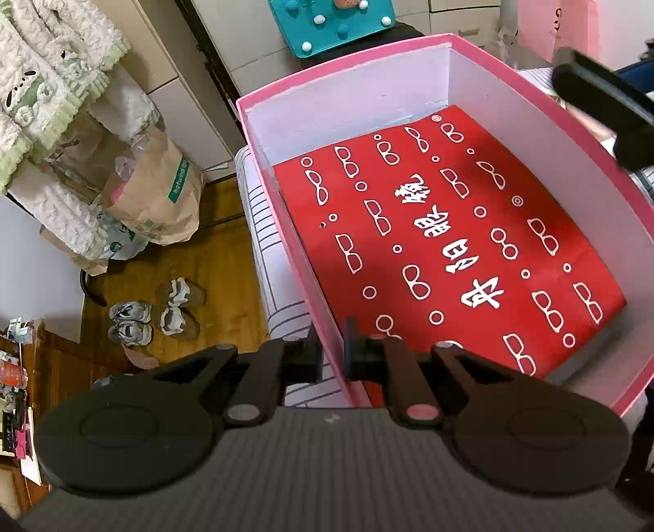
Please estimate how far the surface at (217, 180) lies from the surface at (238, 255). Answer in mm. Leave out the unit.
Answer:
417
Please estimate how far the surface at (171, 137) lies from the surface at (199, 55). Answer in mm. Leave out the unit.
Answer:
351
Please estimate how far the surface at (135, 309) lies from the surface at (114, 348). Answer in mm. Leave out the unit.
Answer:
215
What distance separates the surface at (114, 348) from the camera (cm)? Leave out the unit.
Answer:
101.4
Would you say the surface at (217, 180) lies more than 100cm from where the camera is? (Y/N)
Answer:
Y.
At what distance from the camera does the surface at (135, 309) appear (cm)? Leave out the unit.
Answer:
104.6
